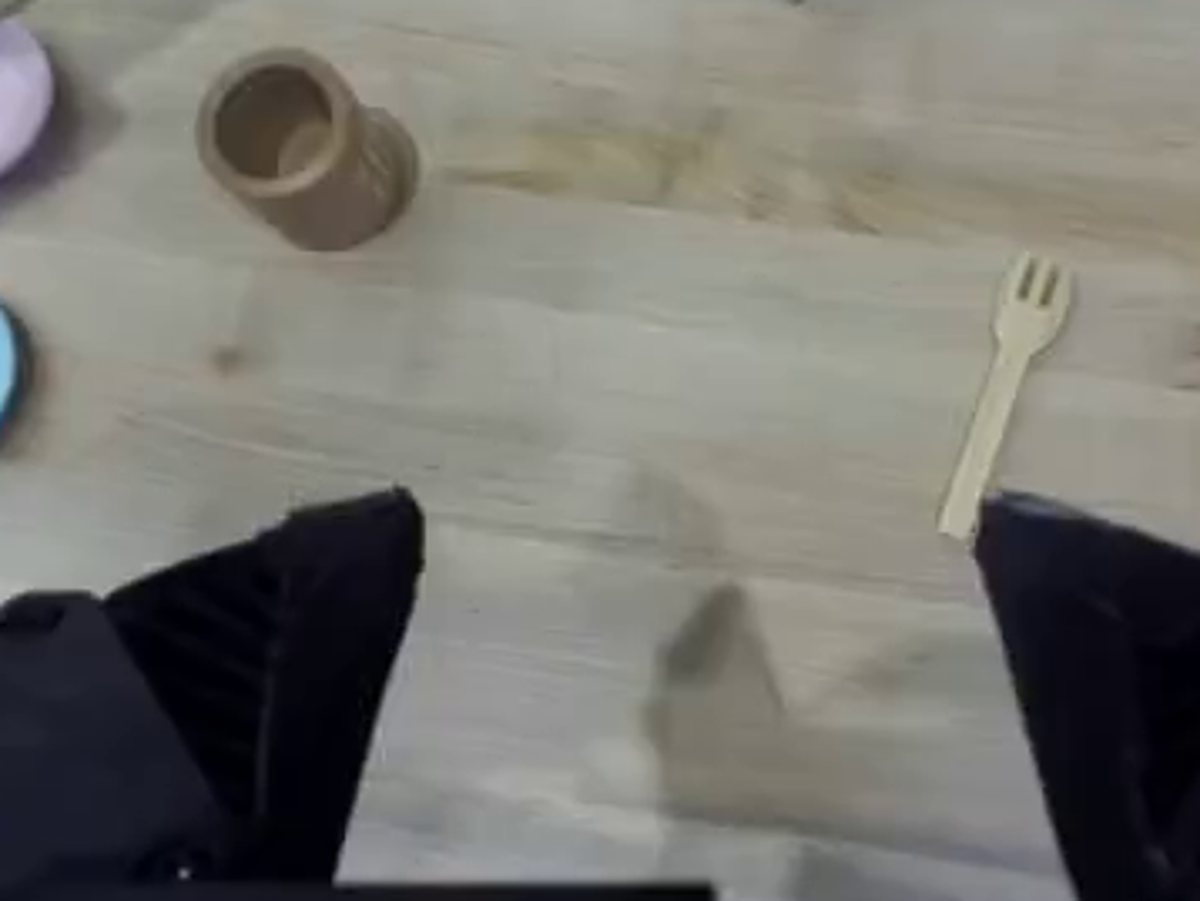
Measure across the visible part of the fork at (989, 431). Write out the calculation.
True size ≈ 11.3 cm
Opposite edges: (954, 538), (1047, 259)
Apparent size = √((1047 - 954)² + (538 - 259)²) = 294 px
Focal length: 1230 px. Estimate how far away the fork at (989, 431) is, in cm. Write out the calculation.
Depth = focal length · true size / apparent size = 1230 · 11.3 / 294 = 47.3 cm
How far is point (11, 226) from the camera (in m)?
0.502
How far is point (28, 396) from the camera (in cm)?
48.7
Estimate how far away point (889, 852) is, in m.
0.431
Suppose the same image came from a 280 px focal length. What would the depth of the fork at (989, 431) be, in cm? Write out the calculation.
Depth = focal length · true size / apparent size = 280 · 11.3 / 294 = 10.8 cm
